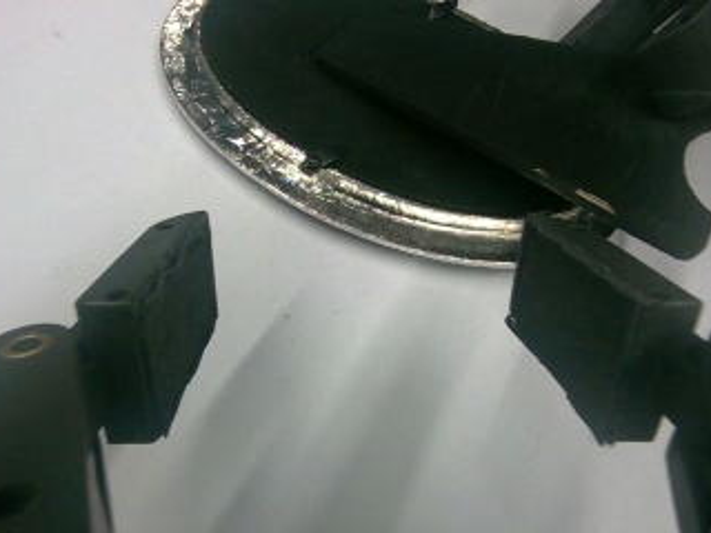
depth check: the point at [207, 491] vs the point at [54, 269], which is farther

the point at [54, 269]

Say how much deeper the point at [634, 212] sits than the point at [107, 294].

about 6.2 cm

Is the camera closer to the point at [372, 312] than to the point at [114, 420]? Answer yes or no.

no

